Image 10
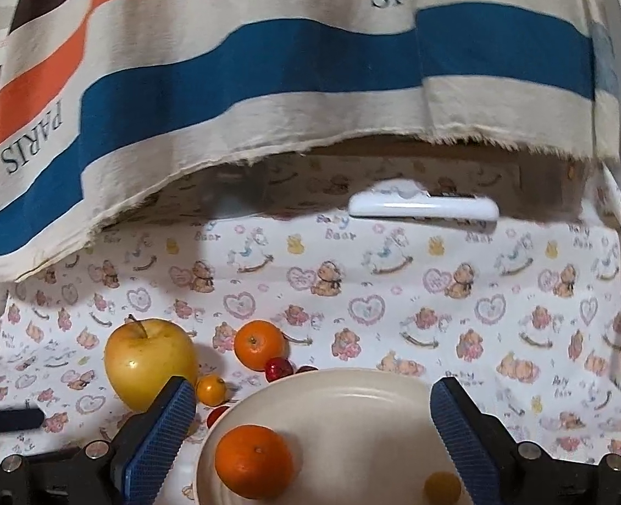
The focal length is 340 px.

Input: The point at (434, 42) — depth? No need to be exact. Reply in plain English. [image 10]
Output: The camera is 9 inches from the point at (434, 42).
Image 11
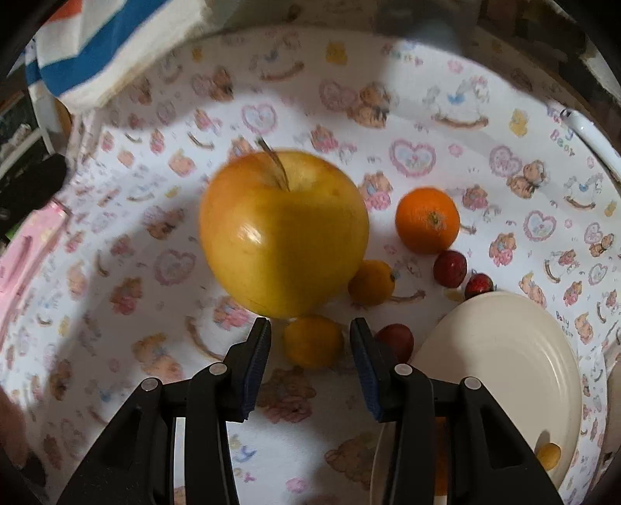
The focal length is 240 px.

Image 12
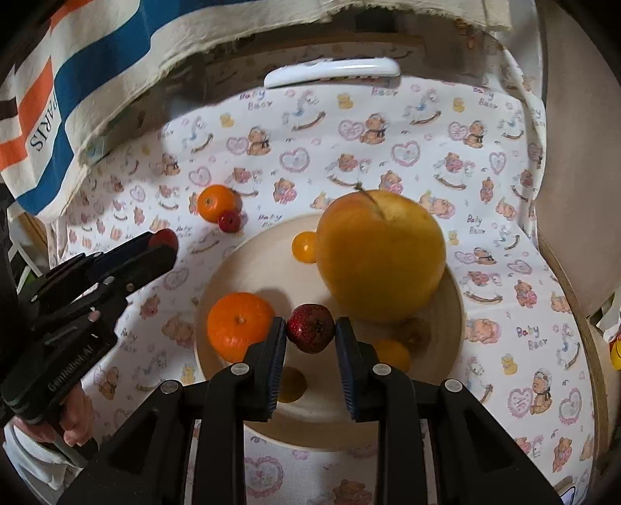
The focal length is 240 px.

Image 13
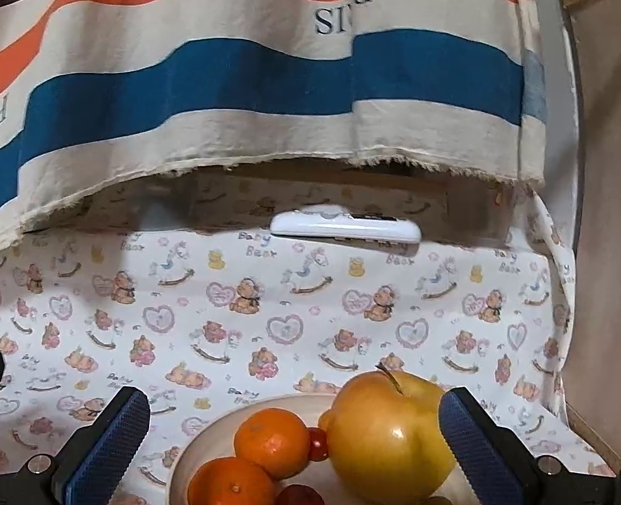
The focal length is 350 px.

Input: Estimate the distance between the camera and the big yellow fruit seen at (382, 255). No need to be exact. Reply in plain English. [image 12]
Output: Roughly 5 inches.
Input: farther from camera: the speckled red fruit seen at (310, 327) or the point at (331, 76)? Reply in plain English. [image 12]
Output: The point at (331, 76) is deeper.
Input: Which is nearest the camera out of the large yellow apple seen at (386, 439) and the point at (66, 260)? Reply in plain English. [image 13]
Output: That would be the large yellow apple seen at (386, 439).
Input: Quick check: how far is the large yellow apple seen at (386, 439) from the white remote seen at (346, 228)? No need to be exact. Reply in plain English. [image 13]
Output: Around 8 inches.
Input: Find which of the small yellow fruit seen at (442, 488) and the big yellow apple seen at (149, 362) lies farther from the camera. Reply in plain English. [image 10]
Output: the big yellow apple
